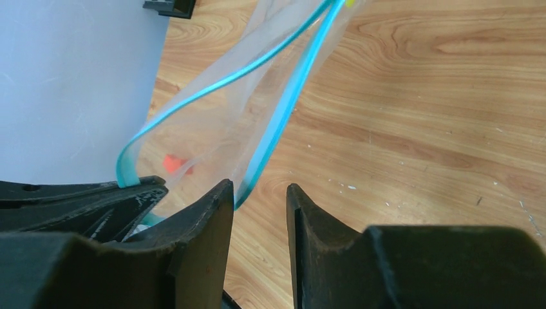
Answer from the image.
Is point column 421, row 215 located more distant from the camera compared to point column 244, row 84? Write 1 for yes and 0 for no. 0
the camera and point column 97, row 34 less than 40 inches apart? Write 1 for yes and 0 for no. 1
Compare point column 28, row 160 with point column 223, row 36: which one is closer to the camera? Point column 223, row 36
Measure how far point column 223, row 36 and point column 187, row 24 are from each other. 5.3 inches
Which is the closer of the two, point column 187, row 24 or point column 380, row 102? Point column 380, row 102
